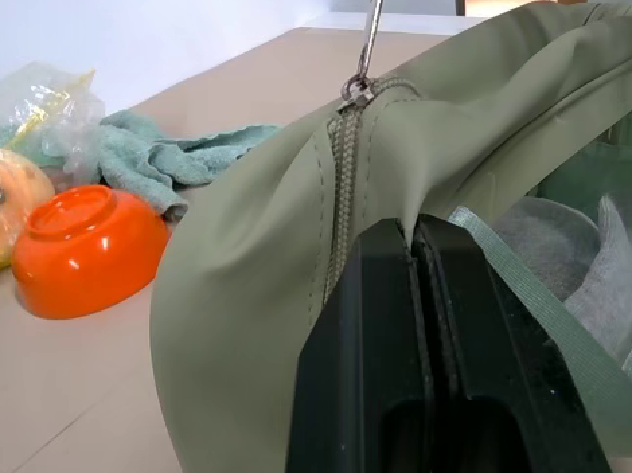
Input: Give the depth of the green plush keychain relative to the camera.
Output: I can't see the green plush keychain here.
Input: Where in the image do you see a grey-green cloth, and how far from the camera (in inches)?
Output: (x=171, y=155), 17.8 in
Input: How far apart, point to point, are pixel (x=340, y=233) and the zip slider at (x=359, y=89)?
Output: about 1.4 in
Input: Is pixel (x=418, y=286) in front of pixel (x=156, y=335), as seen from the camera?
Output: yes
